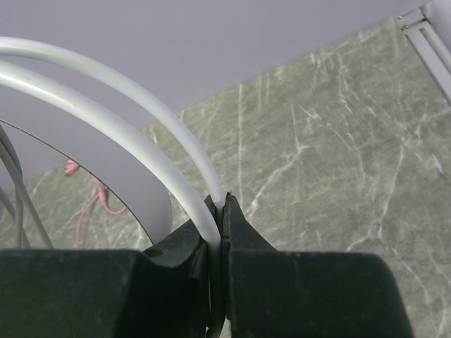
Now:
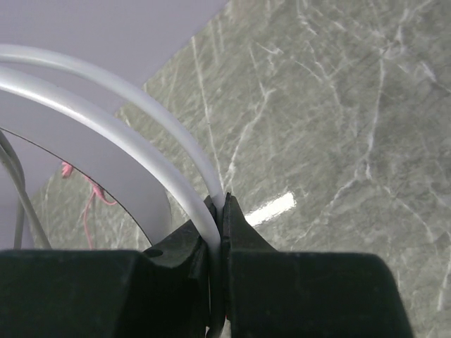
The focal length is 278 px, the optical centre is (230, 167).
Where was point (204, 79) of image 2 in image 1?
[244, 121]
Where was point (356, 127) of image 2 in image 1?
[374, 193]
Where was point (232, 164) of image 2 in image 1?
[255, 201]
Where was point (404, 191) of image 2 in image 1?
[408, 255]
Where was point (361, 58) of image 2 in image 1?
[386, 140]
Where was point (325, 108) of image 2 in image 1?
[350, 172]
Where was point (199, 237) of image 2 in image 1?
on the gripper
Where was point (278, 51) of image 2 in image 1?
[317, 116]
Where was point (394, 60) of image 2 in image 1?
[411, 149]
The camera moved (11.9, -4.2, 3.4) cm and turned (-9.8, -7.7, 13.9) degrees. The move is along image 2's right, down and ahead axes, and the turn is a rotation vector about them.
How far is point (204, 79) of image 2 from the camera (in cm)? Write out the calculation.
Match in image 1: (244, 121)
Lens distortion: small
With the camera's turn undone = (244, 121) rotated by (9.8, 7.7, -13.9) degrees = (265, 63)
Disparity in x = 265 - 204 = 61 px
Pixels from centre = 265 - 230 = 35 px
Depth = (focal length * move right - pixels from centre * move ahead) / disparity = (278 * 11.9 - 35 * 3.4) / 61 = (3308.2 - 119) / 61 = 3189.2 / 61 = 52.3 cm
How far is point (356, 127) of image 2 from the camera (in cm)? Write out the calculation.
Match in image 1: (374, 193)
Lens distortion: small
With the camera's turn undone = (374, 193) rotated by (9.8, 7.7, -13.9) degrees = (423, 102)
Disparity in x = 423 - 356 = 67 px
Pixels from centre = 423 - 230 = 193 px
Depth = (focal length * move right - pixels from centre * move ahead) / disparity = (278 * 11.9 - 193 * 3.4) / 67 = (3308.2 - 656.2) / 67 = 2652 / 67 = 39.6 cm
